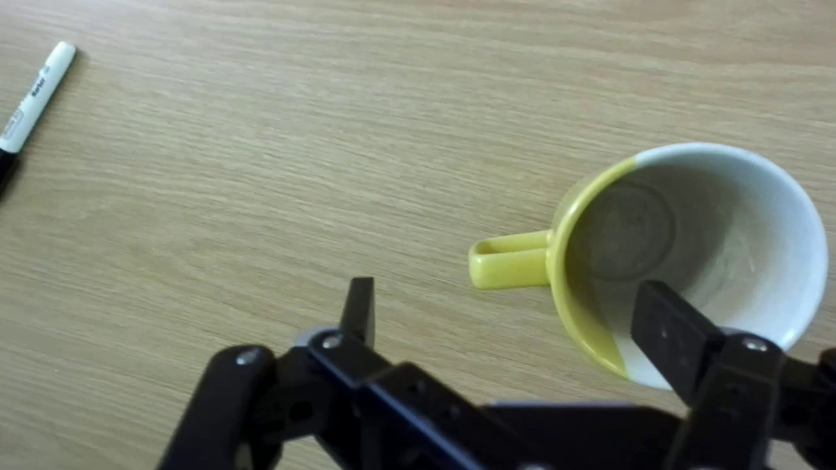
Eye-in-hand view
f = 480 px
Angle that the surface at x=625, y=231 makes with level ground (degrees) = 0
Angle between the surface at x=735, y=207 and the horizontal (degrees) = 86
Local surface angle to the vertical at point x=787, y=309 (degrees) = 13
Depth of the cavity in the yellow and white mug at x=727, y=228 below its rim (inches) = 4
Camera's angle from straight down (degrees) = 13
